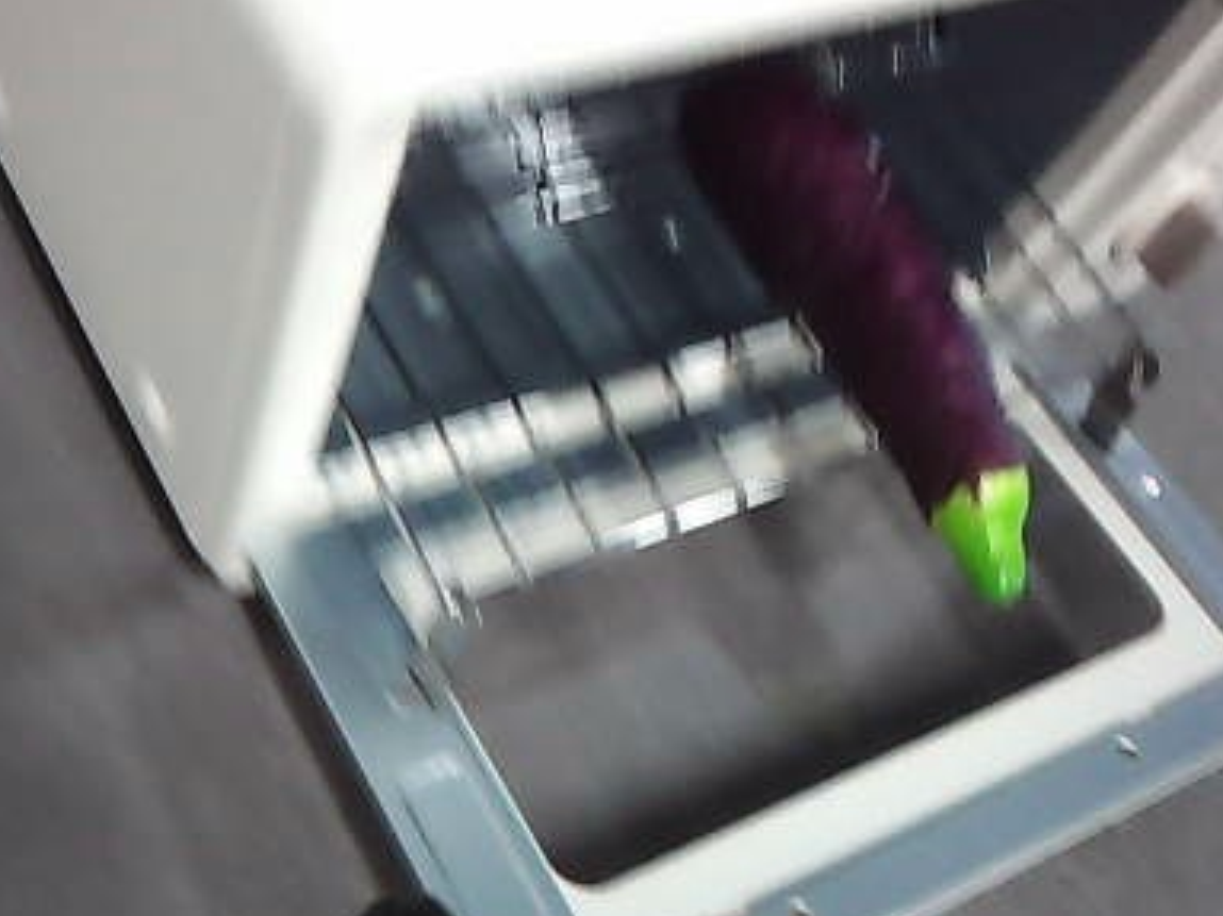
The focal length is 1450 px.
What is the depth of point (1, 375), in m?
0.445
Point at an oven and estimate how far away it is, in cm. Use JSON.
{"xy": [161, 148], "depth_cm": 31.2}
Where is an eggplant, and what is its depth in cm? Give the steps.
Location: (860, 253)
Opposite edges: (728, 70), (1027, 534)
Span in pixels = √((1027 - 728)² + (534 - 70)²) = 552 px
Actual span ≈ 14.8 cm
Distance from the camera = focal length · actual span / span in pixels = 1450 · 14.8 / 552 = 38.9 cm
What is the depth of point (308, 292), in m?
0.287
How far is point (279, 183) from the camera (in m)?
0.263
